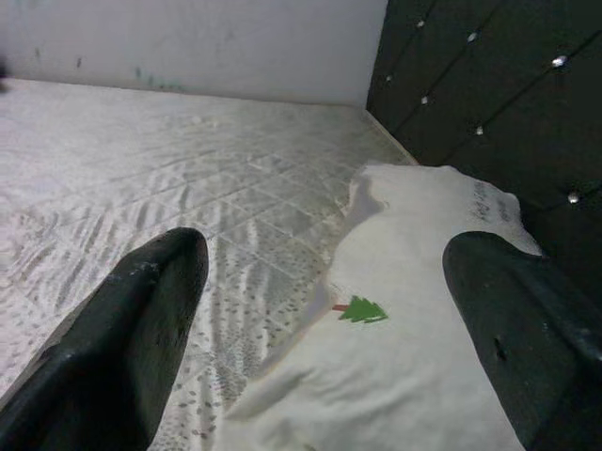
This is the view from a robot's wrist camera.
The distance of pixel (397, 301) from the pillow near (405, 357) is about 6.5 cm.
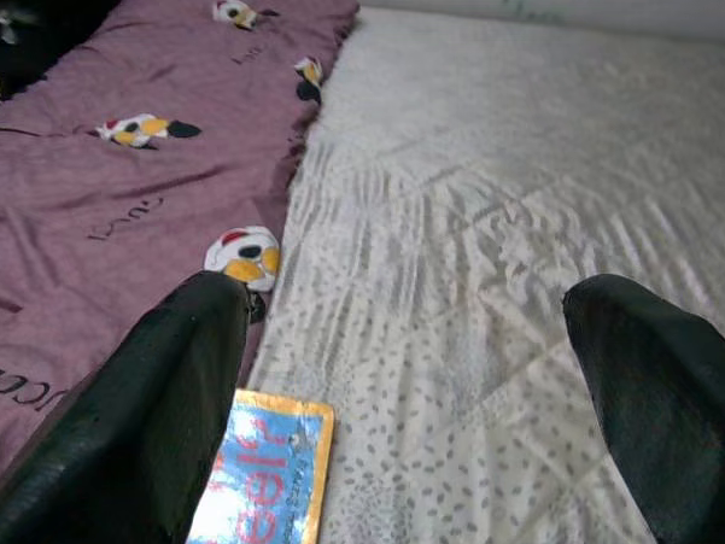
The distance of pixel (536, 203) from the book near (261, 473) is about 49.9 cm.
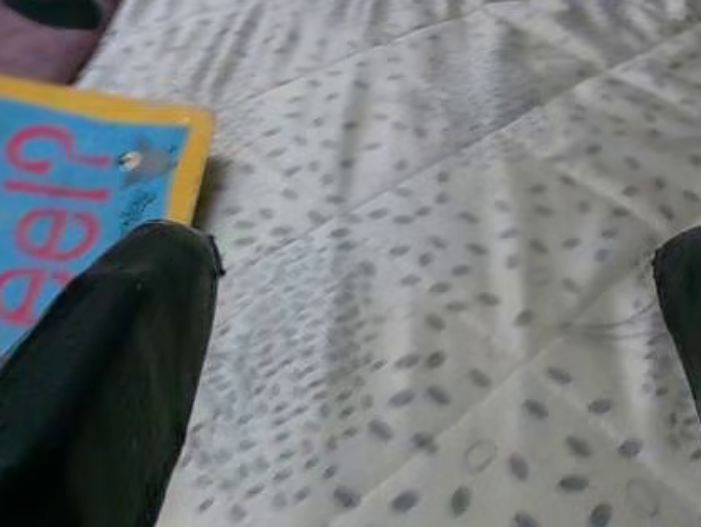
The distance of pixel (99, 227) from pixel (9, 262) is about 3.1 cm.
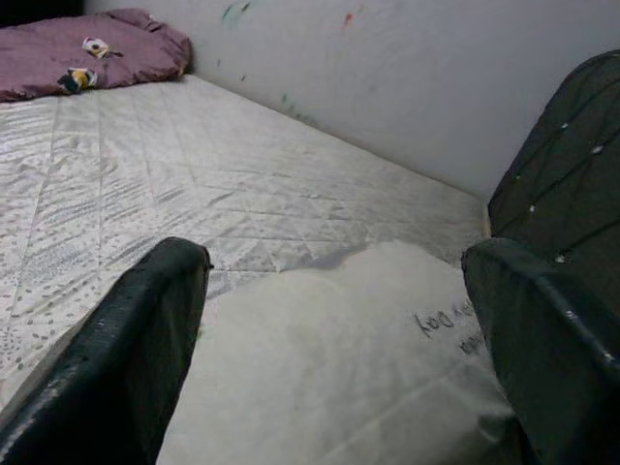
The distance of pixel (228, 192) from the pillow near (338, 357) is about 61.3 cm.
